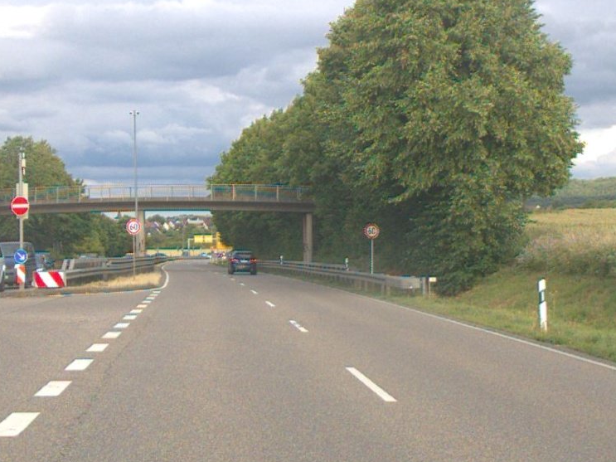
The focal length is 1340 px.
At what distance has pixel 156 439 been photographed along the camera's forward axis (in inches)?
421

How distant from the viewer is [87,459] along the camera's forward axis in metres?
9.73

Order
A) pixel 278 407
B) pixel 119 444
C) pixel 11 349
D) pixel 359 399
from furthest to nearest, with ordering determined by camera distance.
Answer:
pixel 11 349
pixel 359 399
pixel 278 407
pixel 119 444

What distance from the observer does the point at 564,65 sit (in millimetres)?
51740

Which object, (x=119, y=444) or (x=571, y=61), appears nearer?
(x=119, y=444)

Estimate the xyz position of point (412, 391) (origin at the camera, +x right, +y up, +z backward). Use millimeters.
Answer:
(1163, -1722, -15071)

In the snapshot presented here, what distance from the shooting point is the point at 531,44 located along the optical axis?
5024 centimetres

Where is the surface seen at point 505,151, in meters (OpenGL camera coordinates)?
(7.15, 2.75, -49.26)

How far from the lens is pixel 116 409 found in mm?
12905

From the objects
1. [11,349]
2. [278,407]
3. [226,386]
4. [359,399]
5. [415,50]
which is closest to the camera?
[278,407]

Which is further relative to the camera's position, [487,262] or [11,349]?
[487,262]

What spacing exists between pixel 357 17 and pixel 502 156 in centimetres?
1136

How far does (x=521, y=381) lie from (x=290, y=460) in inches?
275

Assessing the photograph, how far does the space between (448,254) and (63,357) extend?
106ft

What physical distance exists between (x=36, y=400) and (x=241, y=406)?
213cm

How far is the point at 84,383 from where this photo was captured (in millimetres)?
15292

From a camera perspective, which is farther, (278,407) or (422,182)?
(422,182)

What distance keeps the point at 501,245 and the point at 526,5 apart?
10.4 metres

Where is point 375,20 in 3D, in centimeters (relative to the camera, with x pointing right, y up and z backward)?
(252, 746, -5002)

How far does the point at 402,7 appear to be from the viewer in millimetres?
49317

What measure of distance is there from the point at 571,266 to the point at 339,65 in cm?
2029

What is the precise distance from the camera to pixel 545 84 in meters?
50.4

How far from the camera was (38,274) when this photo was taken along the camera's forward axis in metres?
46.7
